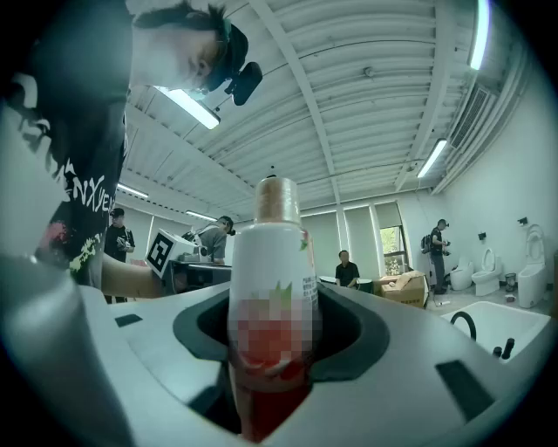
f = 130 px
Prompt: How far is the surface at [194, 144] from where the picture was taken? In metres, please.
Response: Approximately 1.912 m.

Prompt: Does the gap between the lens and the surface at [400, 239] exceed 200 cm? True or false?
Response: True.

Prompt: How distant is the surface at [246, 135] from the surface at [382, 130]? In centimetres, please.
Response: Approximately 227.4 cm.

